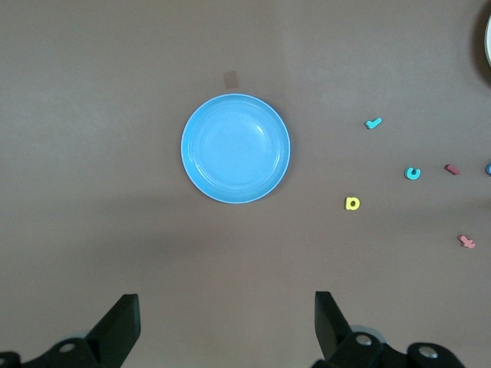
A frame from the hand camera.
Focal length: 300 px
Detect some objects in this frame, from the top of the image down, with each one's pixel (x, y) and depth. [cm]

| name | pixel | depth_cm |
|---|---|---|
| blue plate | [235, 147] | 55.5 |
| blue letter | [411, 173] | 55.9 |
| yellow letter | [351, 203] | 57.1 |

